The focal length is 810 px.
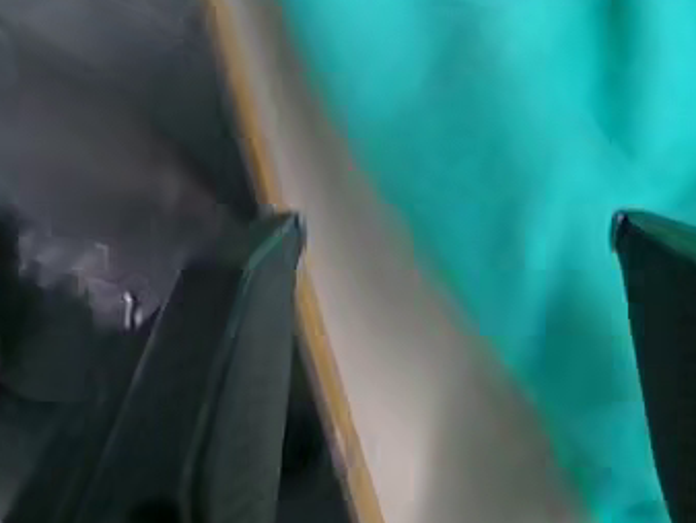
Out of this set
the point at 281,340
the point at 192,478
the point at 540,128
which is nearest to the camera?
the point at 192,478

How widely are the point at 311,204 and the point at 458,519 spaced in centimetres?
6.3

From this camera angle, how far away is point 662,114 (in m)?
0.13

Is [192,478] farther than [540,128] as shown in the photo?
No

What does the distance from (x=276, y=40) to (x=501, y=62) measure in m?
0.06

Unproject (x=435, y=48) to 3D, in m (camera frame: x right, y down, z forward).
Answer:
(0.017, -0.041, 0.152)

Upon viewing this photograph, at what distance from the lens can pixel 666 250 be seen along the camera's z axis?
0.271 feet

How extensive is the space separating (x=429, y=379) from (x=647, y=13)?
0.08 meters

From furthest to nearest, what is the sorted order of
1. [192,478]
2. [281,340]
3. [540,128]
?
[540,128], [281,340], [192,478]

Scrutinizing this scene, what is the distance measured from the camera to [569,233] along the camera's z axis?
5.08 inches

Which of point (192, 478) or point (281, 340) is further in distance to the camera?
point (281, 340)

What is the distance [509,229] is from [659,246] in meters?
0.05

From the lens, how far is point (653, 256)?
0.09m

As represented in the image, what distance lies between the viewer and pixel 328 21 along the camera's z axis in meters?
0.16

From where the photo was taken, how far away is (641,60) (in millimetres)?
138

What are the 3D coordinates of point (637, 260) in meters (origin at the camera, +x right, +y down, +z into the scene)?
(0.034, 0.000, 0.094)

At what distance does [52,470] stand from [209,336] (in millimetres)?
15

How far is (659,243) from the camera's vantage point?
0.09 m

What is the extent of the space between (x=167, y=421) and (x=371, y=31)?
11.3 centimetres

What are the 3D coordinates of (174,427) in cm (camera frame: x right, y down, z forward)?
(-1.3, 1.2, 6.4)

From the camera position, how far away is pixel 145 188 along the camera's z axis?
1.839 ft

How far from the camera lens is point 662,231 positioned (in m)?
0.09
